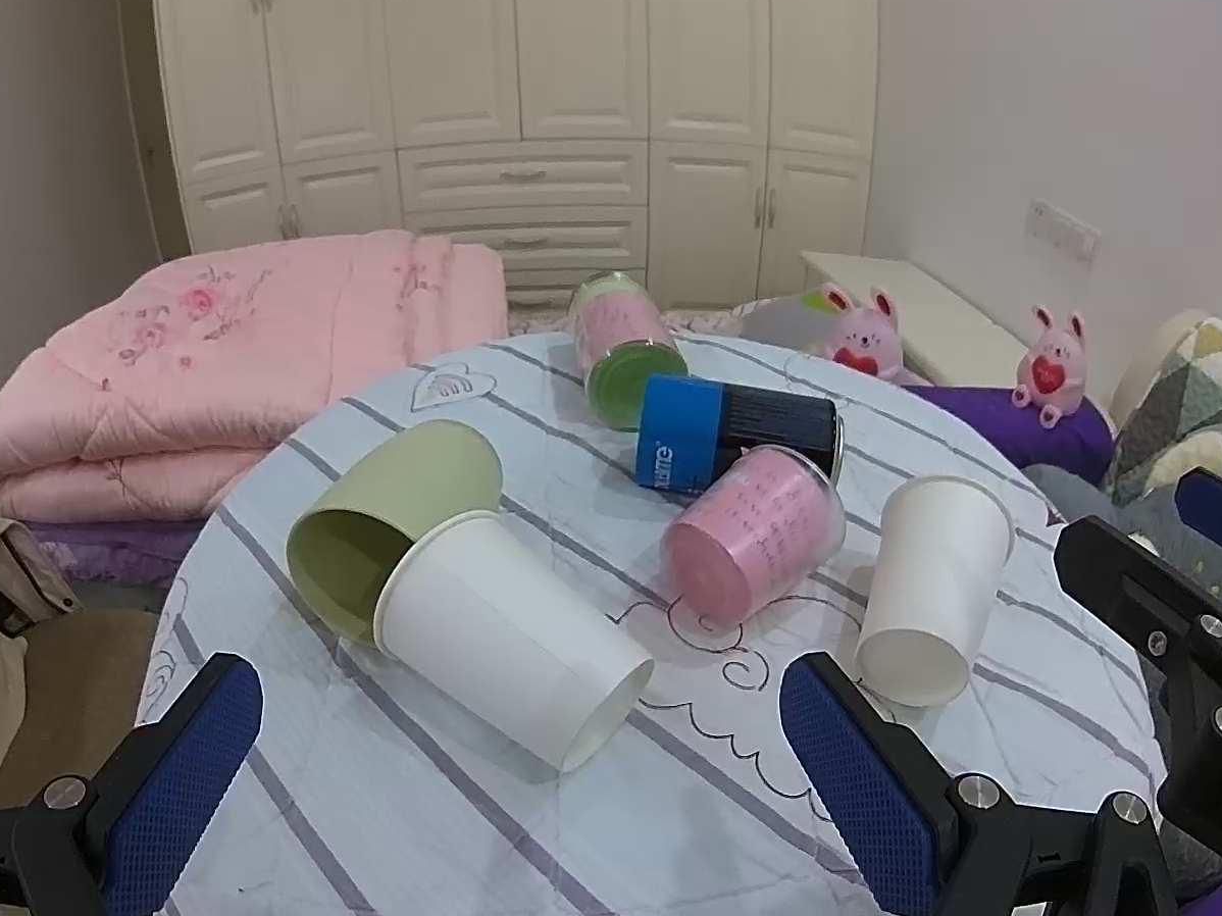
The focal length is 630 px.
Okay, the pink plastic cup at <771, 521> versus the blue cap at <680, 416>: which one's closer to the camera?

The pink plastic cup.

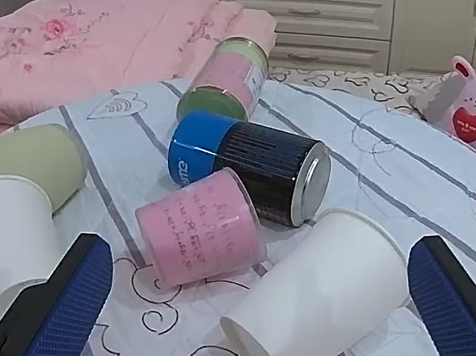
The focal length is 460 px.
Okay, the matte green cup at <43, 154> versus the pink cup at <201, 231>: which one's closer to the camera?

The pink cup.

